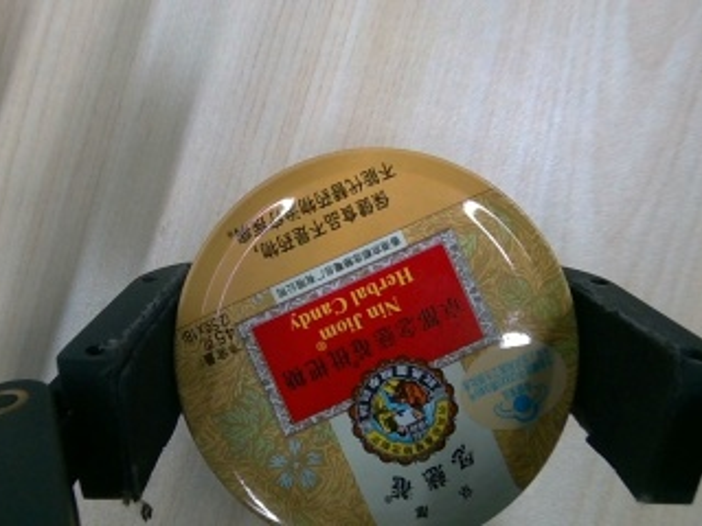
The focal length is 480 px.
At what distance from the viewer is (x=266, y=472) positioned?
0.077 m

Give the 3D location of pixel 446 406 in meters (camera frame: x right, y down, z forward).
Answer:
(0.015, 0.023, 0.076)

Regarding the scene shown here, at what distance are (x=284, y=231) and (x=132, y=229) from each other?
5.0 centimetres

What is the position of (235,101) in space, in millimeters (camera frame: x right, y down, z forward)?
(-26, -36, 106)

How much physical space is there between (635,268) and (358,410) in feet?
0.245

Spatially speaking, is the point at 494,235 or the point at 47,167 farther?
the point at 47,167

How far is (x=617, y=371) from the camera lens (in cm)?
7.7

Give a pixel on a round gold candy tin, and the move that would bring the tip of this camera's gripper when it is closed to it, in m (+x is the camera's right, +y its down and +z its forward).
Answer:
(376,340), offset (0.001, 0.007, -0.029)

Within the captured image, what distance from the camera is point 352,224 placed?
0.079 meters

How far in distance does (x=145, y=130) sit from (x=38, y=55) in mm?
30

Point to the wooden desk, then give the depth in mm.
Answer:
(628, 121), 114 mm

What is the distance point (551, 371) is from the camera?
0.242 feet

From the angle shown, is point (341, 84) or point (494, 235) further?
point (341, 84)

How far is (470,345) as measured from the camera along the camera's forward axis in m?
0.072

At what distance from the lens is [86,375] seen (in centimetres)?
6.1

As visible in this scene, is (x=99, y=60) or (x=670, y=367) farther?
(x=99, y=60)

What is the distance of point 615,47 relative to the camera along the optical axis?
11.4 centimetres

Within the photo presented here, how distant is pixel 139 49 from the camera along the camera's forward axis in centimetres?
10.4

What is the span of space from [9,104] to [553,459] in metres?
0.146
